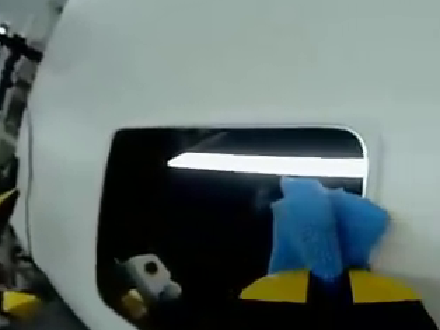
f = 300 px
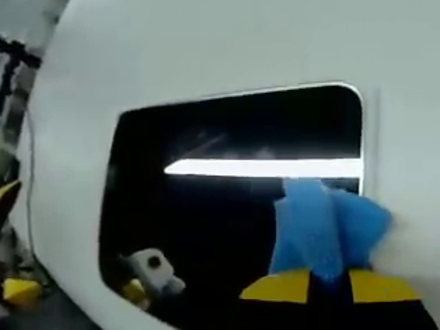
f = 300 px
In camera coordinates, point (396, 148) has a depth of 12.3 centimeters.
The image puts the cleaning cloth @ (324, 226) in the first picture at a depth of 10.4 centimeters.
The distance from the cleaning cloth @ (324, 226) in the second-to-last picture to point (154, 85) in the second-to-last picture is 20.3 centimeters.
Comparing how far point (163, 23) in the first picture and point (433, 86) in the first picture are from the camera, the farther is point (163, 23) in the first picture.
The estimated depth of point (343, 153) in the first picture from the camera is 13.2 centimeters.
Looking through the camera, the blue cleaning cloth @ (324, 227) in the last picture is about 10.3 centimeters away.
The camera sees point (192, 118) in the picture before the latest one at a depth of 21.2 centimeters.
